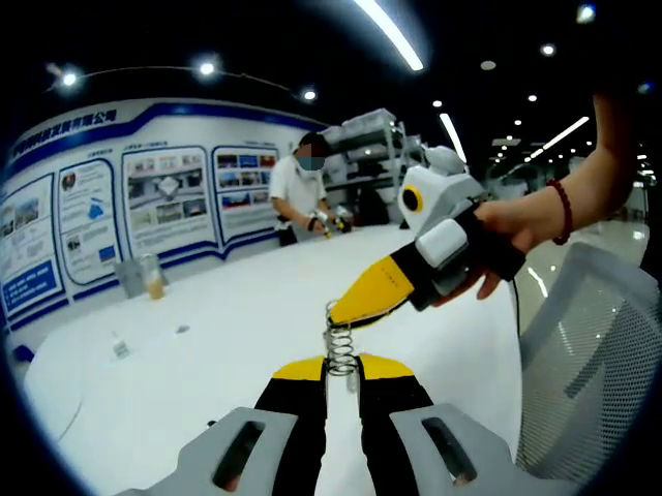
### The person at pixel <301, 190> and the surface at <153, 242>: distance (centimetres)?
148.8 centimetres

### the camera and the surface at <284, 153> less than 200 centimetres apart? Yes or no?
no

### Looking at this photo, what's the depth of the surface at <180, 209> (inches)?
68.0 inches

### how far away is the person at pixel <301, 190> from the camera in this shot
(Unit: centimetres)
155.8 centimetres

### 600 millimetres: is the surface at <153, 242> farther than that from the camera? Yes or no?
yes

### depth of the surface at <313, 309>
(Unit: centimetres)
45.7 centimetres

